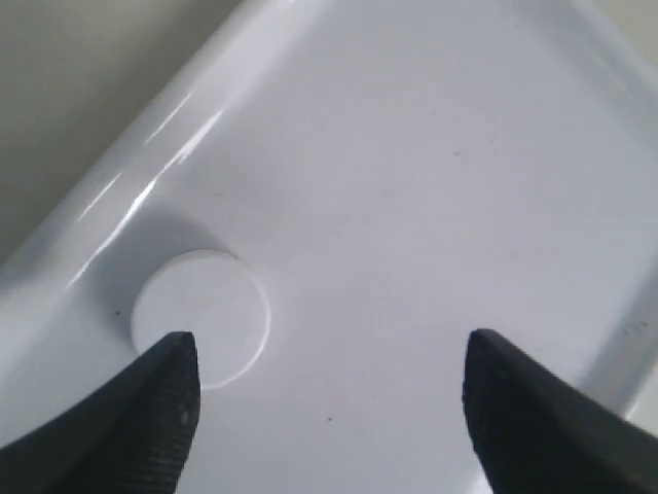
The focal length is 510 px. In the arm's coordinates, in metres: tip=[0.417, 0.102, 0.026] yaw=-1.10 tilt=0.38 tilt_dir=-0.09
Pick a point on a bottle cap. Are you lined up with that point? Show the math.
Bottle cap: pixel (200, 320)
Going straight down, the gripper lands at: (300, 324)
Offset right in the picture: about -0.031 m
Offset up in the picture: about 0.003 m
Picture right, in the arm's axes = (cos(yaw), sin(yaw)) = (cos(-1.10), sin(-1.10)) = (0.454, -0.891)
Picture up, in the arm's axes = (-sin(yaw), cos(yaw)) = (0.891, 0.454)
Move = offset right * picture right + offset up * picture up = -0.031 * (0.454, -0.891) + 0.003 * (0.891, 0.454) = (-0.011, 0.029) m
Target = tip + move = (0.417, 0.102) + (-0.011, 0.029) = (0.406, 0.131) m
Distance to move = sqrt((-0.011)^2 + 0.029^2) = 0.031 m
Lined up (within 0.02 m)? 0.031 >= 0.02, so no
